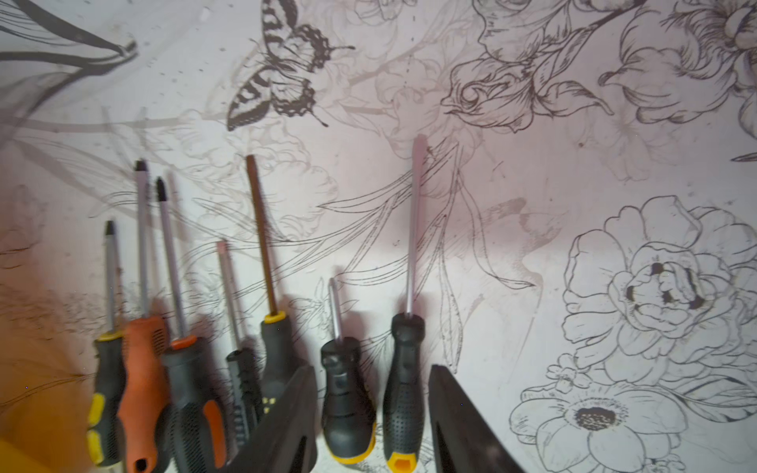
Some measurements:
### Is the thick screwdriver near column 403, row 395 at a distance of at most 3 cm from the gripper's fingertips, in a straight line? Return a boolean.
false

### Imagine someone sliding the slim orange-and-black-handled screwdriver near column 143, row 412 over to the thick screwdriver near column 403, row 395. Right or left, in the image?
right

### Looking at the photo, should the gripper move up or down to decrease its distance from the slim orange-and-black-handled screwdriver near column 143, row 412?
down

